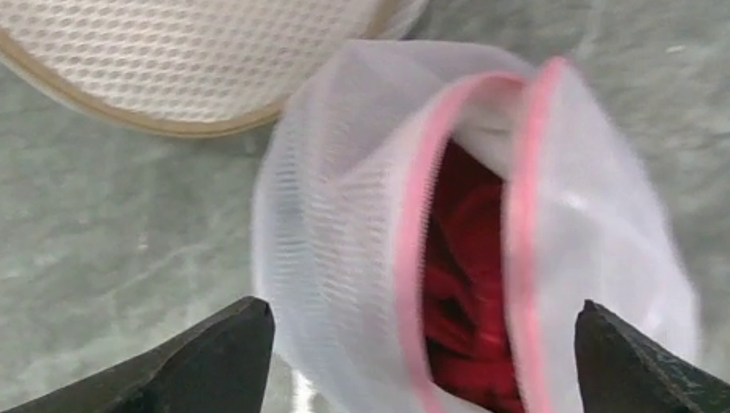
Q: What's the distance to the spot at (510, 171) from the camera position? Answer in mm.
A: roughly 195 mm
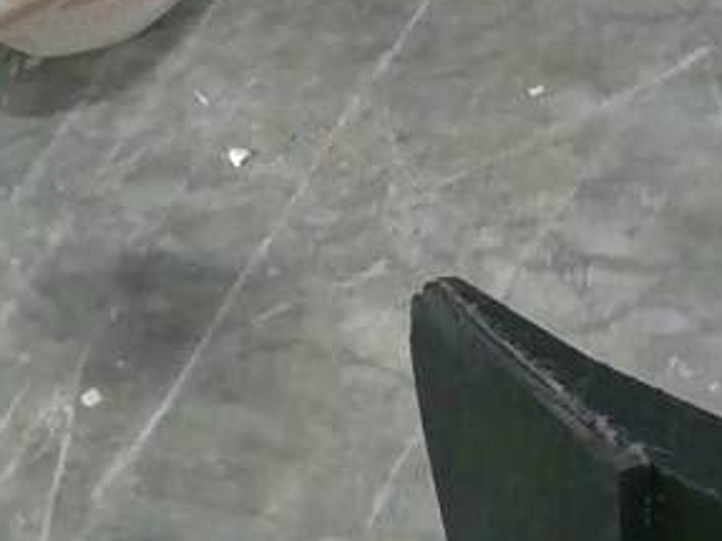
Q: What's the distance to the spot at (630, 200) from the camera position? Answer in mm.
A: roughly 308 mm
